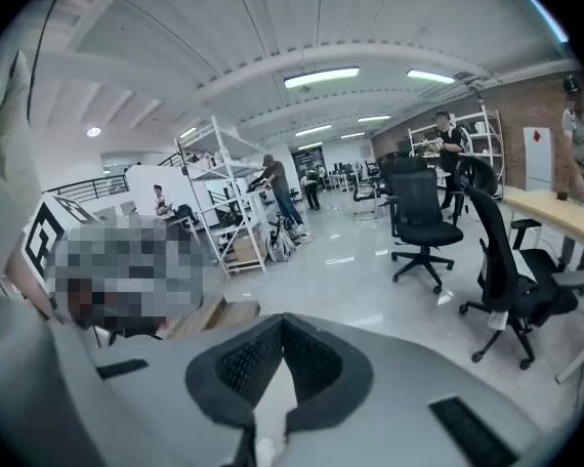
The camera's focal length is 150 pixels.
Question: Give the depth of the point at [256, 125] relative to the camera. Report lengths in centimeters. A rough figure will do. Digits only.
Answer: 357

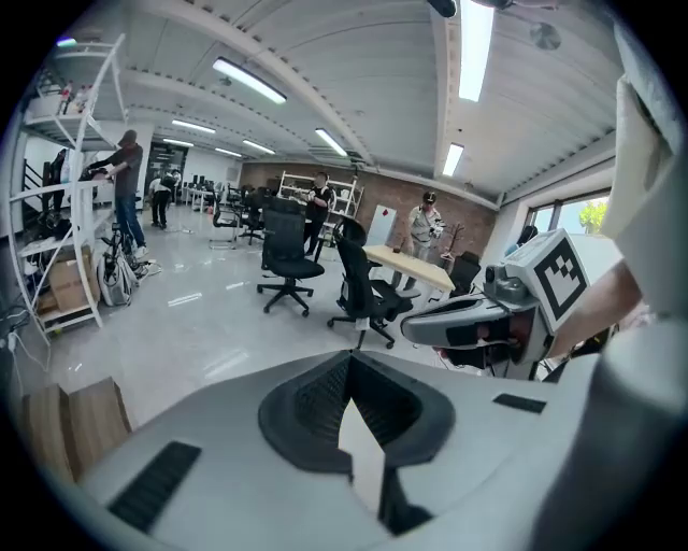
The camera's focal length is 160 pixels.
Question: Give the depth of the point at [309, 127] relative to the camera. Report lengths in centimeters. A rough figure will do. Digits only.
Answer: 308

